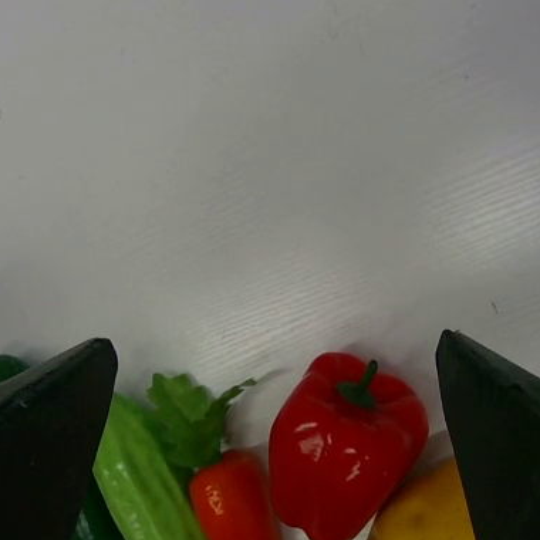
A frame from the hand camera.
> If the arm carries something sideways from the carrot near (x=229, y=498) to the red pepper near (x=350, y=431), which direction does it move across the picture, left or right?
Right.
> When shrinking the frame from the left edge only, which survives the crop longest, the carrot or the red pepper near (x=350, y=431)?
The red pepper.
